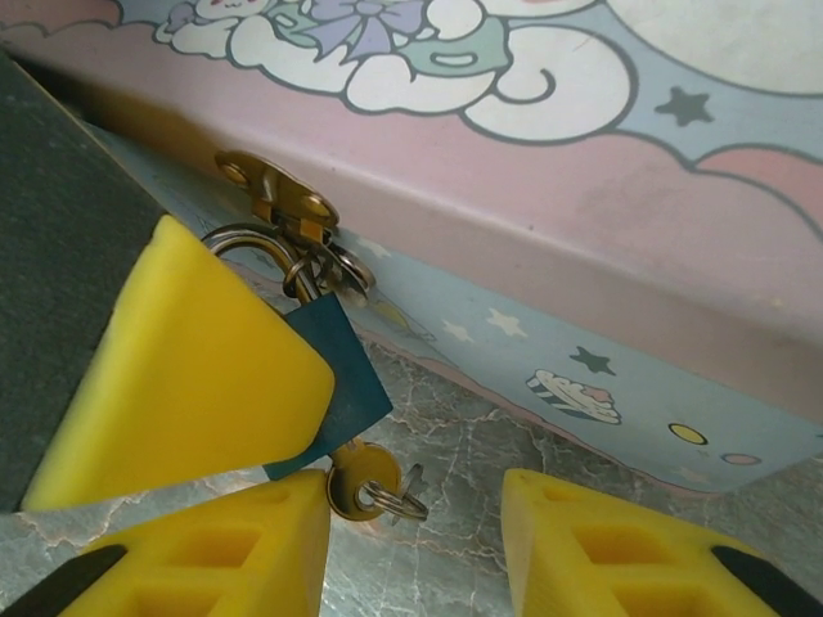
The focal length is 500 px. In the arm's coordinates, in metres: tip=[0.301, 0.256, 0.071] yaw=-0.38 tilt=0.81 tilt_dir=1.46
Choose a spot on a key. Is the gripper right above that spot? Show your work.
Key: at (349, 485)
Where the gripper would land: (420, 493)
Offset right in the image ≈ -0.011 m
Offset up in the image ≈ 0.001 m
Image right, in the arm's axes = (cos(yaw), sin(yaw)) = (cos(-0.38), sin(-0.38)) = (0.929, -0.371)
Image up, in the arm's axes = (-sin(yaw), cos(yaw)) = (0.371, 0.929)
Move = offset right * image right + offset up * image up = -0.011 * (0.929, -0.371) + 0.001 * (0.371, 0.929) = (-0.010, 0.005) m
Goal = tip + move = (0.301, 0.256) + (-0.010, 0.005) = (0.291, 0.261) m
Distance to move = sqrt((-0.010)^2 + 0.005^2) = 0.011 m
Lined up (within 0.02 m)? 0.011 < 0.02, so yes
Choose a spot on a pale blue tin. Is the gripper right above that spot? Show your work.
Pale blue tin: at (580, 193)
Where the gripper would land: (420, 493)
Offset right in the image ≈ 0.031 m
Offset up in the image ≈ 0.033 m
Image right, in the arm's axes = (cos(yaw), sin(yaw)) = (cos(-0.38), sin(-0.38)) = (0.929, -0.371)
Image up, in the arm's axes = (-sin(yaw), cos(yaw)) = (0.371, 0.929)
Move = offset right * image right + offset up * image up = 0.031 * (0.929, -0.371) + 0.033 * (0.371, 0.929) = (0.041, 0.019) m
Goal = tip + move = (0.301, 0.256) + (0.041, 0.019) = (0.342, 0.275) m
Distance to move = sqrt(0.041^2 + 0.019^2) = 0.045 m
Lined up (within 0.02 m)? 0.045 >= 0.02, so no
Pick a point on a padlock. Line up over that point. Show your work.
Padlock: at (336, 365)
Where the gripper would land: (420, 493)
Offset right in the image ≈ -0.009 m
Offset up in the image ≈ 0.021 m
Image right, in the arm's axes = (cos(yaw), sin(yaw)) = (cos(-0.38), sin(-0.38)) = (0.929, -0.371)
Image up, in the arm's axes = (-sin(yaw), cos(yaw)) = (0.371, 0.929)
Move = offset right * image right + offset up * image up = -0.009 * (0.929, -0.371) + 0.021 * (0.371, 0.929) = (-0.001, 0.023) m
Goal = tip + move = (0.301, 0.256) + (-0.001, 0.023) = (0.300, 0.279) m
Distance to move = sqrt((-0.001)^2 + 0.023^2) = 0.023 m
Lined up before moving (within 0.02 m)? 0.023 >= 0.02, so no
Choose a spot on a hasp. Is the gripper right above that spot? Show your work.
Hasp: at (277, 193)
Where the gripper would land: (420, 493)
Offset right in the image ≈ -0.011 m
Offset up in the image ≈ 0.044 m
Image right, in the arm's axes = (cos(yaw), sin(yaw)) = (cos(-0.38), sin(-0.38)) = (0.929, -0.371)
Image up, in the arm's axes = (-sin(yaw), cos(yaw)) = (0.371, 0.929)
Move = offset right * image right + offset up * image up = -0.011 * (0.929, -0.371) + 0.044 * (0.371, 0.929) = (0.006, 0.045) m
Goal = tip + move = (0.301, 0.256) + (0.006, 0.045) = (0.307, 0.301) m
Distance to move = sqrt(0.006^2 + 0.045^2) = 0.045 m
Lined up (within 0.02 m)? 0.045 >= 0.02, so no
